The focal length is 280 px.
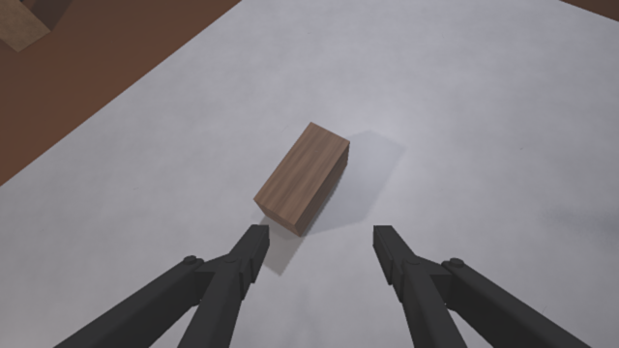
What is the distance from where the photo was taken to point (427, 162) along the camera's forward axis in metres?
0.384

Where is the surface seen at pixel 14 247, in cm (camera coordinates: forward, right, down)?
(37.5, -38.9, 9.7)

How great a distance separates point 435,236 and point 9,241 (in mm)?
554

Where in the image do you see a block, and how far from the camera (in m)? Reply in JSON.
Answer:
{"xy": [304, 178], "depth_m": 0.317}

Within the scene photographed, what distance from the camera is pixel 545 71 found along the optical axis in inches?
17.01

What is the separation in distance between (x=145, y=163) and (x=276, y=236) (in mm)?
225

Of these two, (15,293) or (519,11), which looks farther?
(519,11)

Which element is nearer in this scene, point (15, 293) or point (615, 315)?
point (615, 315)

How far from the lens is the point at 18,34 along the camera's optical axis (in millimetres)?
1524

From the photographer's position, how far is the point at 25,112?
54.50 inches

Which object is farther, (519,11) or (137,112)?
(519,11)

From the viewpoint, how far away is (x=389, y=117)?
41.7cm

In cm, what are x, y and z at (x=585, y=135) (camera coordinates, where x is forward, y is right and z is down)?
(38.4, 37.2, -5.2)

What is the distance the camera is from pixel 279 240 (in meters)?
0.355

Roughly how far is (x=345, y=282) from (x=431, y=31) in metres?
0.431

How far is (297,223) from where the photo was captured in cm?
30.6

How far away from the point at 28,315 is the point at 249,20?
0.537 metres

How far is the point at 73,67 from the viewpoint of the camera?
1.491m
